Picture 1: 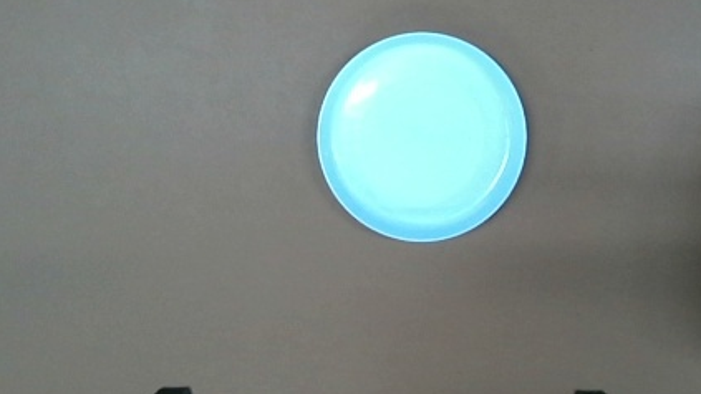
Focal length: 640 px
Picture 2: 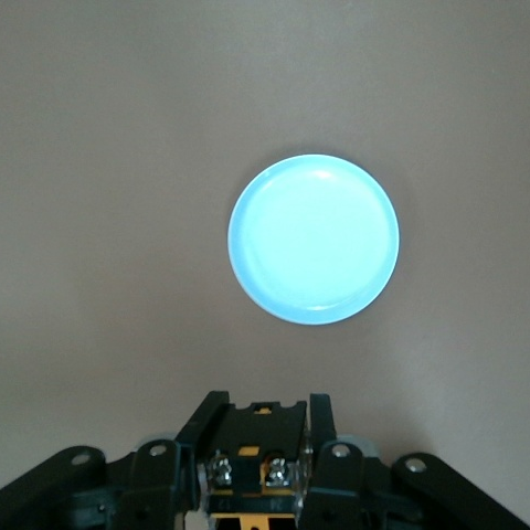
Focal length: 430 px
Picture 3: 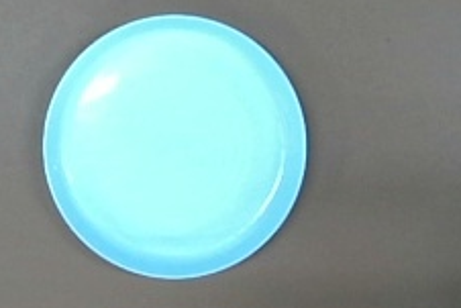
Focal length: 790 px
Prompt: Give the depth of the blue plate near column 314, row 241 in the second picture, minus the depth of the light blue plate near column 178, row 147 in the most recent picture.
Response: -9.1cm.

